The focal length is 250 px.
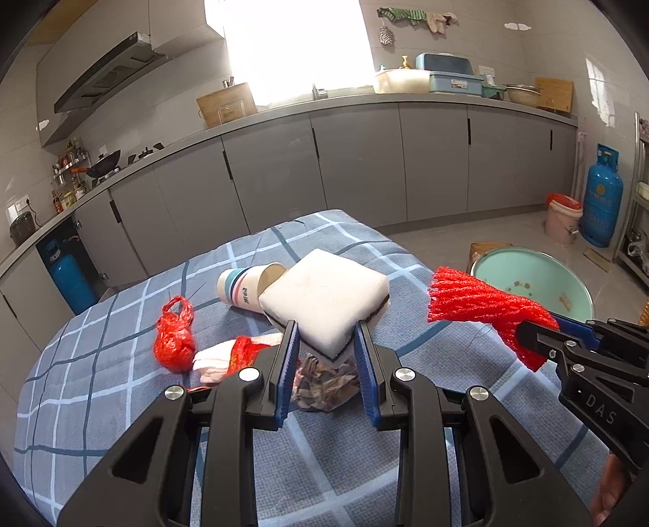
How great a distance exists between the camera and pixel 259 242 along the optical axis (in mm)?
486

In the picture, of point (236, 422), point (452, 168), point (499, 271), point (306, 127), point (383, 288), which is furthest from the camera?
point (452, 168)

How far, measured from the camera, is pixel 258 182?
45.12 inches

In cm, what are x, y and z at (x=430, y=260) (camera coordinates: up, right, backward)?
(3.0, 51.6, -115.1)

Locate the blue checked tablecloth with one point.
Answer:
[122, 405]

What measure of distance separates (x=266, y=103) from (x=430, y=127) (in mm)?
1041

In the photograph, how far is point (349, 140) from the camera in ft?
3.491

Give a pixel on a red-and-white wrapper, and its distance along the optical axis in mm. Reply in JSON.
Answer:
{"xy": [231, 357], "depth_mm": 229}

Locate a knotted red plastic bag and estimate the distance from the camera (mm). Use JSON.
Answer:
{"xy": [175, 345], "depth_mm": 237}

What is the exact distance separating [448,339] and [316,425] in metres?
0.157

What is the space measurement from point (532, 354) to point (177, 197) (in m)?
1.430

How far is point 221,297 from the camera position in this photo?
0.325 meters

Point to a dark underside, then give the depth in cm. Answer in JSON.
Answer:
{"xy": [333, 357], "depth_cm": 11.4}

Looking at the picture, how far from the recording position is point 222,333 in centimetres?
30.4

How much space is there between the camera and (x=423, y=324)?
0.259m

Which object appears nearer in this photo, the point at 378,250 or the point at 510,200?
the point at 378,250

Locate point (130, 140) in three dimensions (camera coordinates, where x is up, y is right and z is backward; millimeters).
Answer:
(978, -1511, -1319)

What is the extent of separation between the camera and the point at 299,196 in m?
1.205

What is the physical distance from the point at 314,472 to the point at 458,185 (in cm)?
145.8

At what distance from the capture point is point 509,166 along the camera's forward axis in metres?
1.148
